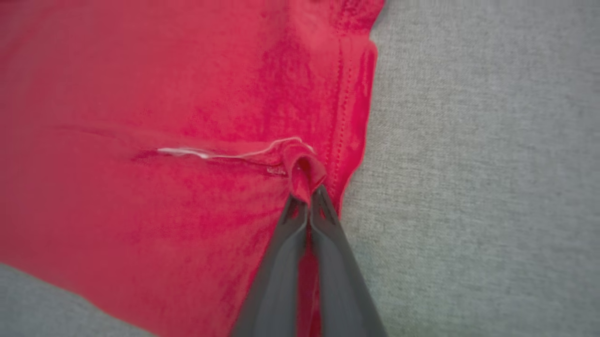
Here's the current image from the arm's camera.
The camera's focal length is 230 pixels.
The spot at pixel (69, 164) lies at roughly thirteen centimetres from the camera.
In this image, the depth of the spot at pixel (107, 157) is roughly thirteen centimetres.
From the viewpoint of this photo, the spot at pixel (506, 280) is nine centimetres away.
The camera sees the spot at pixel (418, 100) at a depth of eleven centimetres.
